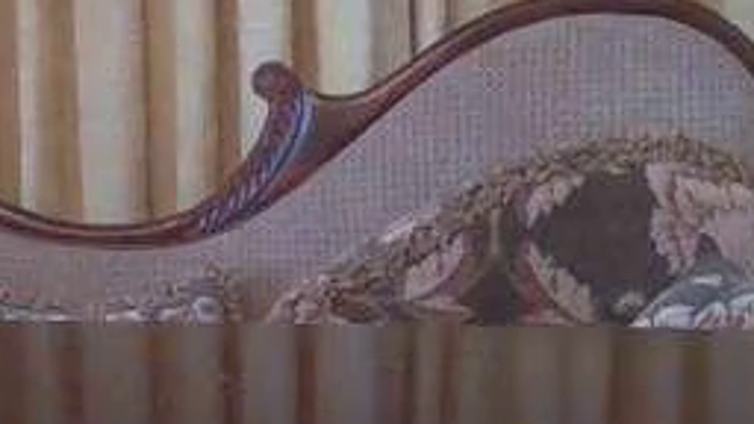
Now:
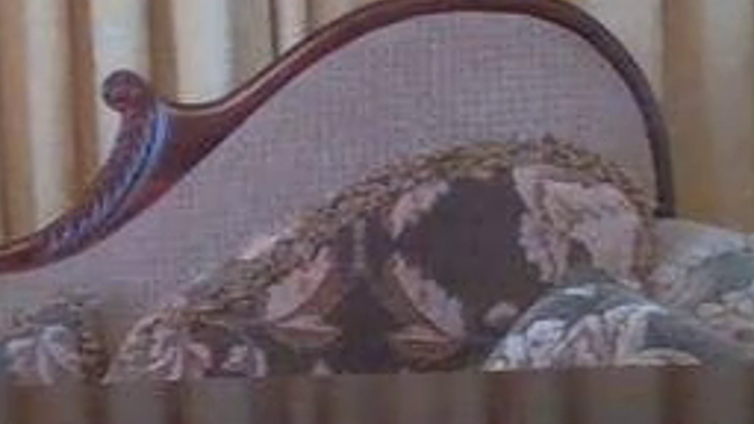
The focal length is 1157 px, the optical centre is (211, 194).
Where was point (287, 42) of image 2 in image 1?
[425, 40]
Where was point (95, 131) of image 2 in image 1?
[238, 119]
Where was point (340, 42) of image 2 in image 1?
[478, 41]
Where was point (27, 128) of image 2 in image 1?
[174, 113]
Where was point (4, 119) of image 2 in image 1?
[152, 105]
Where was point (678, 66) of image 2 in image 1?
out of view
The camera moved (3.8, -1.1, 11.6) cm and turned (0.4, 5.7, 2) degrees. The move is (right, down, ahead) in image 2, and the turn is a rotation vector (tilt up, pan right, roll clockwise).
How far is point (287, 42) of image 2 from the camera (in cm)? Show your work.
In image 1: (425, 40)
Lens distortion: small
Without the rotation = (425, 40) rotated by (-0.4, -5.7, -2) degrees = (302, 45)
Disparity in x = 302 - 287 = 15 px
Pixels from centre = 302 - 211 = 91 px
Depth = (focal length × move right - pixels from centre × move ahead) / disparity = (1157 × 3.8 - 91 × 11.6) / 15 = (4396.6 - 1055.6) / 15 = 3341 / 15 = 222.7 cm
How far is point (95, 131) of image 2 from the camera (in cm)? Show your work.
In image 1: (238, 119)
Lens distortion: small
Without the rotation = (238, 119) rotated by (-0.4, -5.7, -2) degrees = (120, 128)
Disparity in x = 120 - 95 = 25 px
Pixels from centre = 120 - 211 = -91 px
Depth = (focal length × move right - pixels from centre × move ahead) / disparity = (1157 × 3.8 - (-91) × 11.6) / 25 = (4396.6 - (-1055.6)) / 25 = 5452.2 / 25 = 218.1 cm
